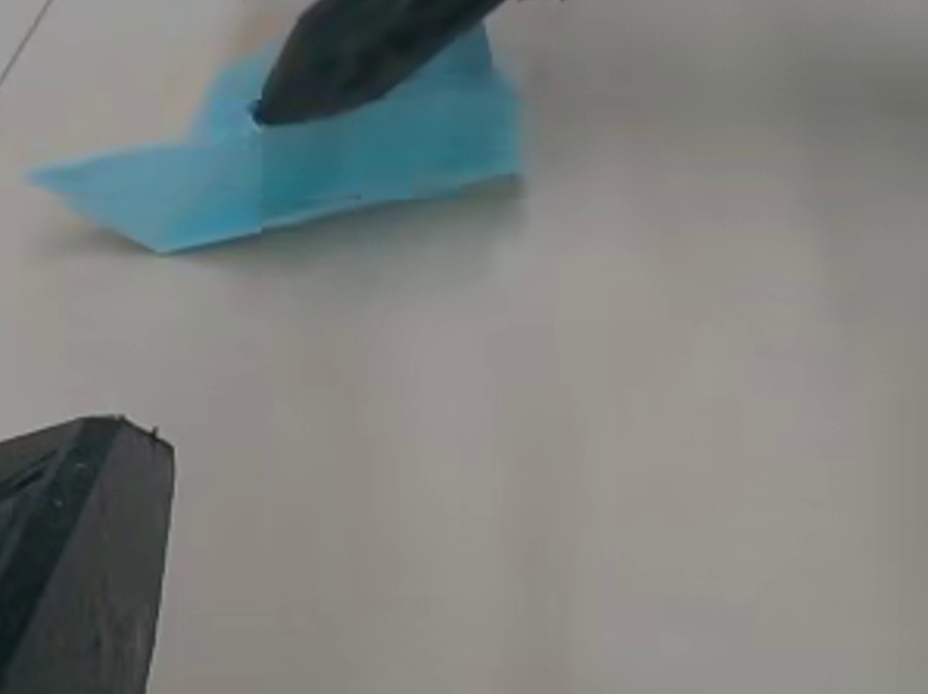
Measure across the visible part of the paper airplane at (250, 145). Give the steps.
Real size ~ 13.6 cm
Edges: (41, 188), (510, 92)
Apparent size = sqrt((510 - 41)**2 + (188 - 92)**2) = 479 px
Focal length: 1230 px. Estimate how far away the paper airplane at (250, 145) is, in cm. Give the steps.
Distance from the camera = focal length * real size / apparent size = 1230 * 13.6 / 479 = 34.9 cm
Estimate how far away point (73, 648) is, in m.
0.073
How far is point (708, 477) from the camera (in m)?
0.288
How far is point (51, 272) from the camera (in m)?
0.340
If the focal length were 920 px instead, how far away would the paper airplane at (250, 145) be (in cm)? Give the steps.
Distance from the camera = focal length * real size / apparent size = 920 * 13.6 / 479 = 26.1 cm
